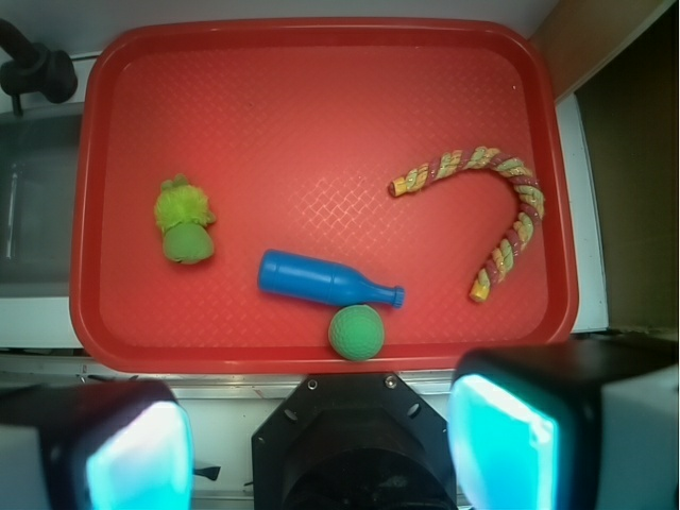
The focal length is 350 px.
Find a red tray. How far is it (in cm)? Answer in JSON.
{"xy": [319, 106], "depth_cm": 28.9}
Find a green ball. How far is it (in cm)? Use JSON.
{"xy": [356, 332], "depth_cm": 24.3}
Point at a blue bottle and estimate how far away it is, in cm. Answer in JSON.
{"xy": [325, 281], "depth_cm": 25.0}
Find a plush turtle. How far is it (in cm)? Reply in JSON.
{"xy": [184, 221], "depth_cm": 25.3}
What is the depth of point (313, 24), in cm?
28.5
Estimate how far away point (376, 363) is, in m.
0.259
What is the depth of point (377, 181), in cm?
28.5
